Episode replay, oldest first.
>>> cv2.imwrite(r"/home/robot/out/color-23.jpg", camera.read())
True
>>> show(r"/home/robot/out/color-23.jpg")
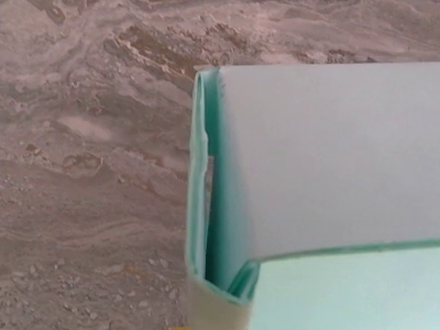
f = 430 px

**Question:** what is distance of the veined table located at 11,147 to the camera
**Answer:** Roughly 9.5 inches.

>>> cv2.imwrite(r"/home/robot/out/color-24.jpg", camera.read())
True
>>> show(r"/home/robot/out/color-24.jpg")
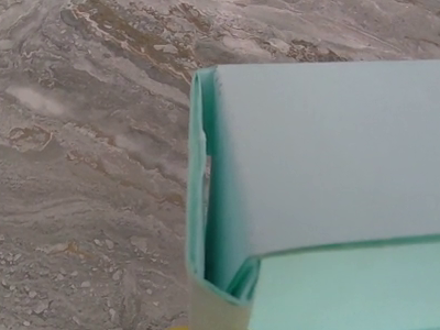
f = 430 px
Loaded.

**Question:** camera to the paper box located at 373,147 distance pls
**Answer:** Approximately 2.4 inches.

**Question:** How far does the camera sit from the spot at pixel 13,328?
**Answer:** Somewhere near 7.3 inches.

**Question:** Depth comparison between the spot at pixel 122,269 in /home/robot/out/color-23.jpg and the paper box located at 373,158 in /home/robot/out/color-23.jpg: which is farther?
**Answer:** Looks like the spot at pixel 122,269 in /home/robot/out/color-23.jpg.

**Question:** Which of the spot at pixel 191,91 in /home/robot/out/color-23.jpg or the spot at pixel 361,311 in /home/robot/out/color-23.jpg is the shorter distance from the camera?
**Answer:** The spot at pixel 361,311 in /home/robot/out/color-23.jpg, by the look of it.

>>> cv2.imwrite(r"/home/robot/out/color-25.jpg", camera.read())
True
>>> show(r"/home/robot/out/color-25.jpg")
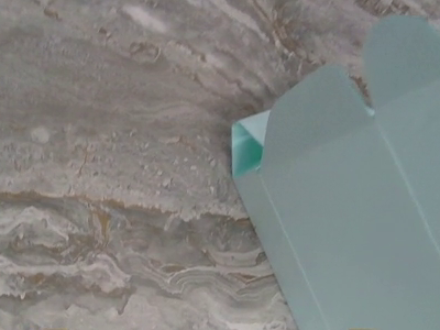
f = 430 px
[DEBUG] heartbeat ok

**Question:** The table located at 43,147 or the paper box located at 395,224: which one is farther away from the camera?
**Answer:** The table, by depth.

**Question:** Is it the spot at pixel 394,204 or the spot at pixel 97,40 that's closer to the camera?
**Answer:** That would be the spot at pixel 394,204.

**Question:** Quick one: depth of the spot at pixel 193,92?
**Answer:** I'd say 12.3 inches.

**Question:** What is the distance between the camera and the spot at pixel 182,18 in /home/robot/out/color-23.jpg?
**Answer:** Looks like 13.1 inches.

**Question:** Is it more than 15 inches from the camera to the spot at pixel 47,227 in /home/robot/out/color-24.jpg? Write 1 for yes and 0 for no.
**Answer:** 0

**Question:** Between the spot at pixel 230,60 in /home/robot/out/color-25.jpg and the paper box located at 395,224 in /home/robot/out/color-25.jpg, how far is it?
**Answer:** My estimate is 7.4 inches.

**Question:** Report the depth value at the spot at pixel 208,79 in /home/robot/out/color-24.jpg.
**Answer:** I'd estimate 2.7 inches.

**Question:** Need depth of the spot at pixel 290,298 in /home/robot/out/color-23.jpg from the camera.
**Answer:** It's 4.5 inches away.

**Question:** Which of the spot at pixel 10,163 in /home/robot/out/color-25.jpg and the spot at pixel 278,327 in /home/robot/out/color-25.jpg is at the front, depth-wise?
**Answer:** Should be the spot at pixel 10,163 in /home/robot/out/color-25.jpg.

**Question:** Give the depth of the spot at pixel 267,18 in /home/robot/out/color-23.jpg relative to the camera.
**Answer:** It's about 14.0 inches away.

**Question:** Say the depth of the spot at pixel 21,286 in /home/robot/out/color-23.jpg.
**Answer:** That's 7.9 inches.

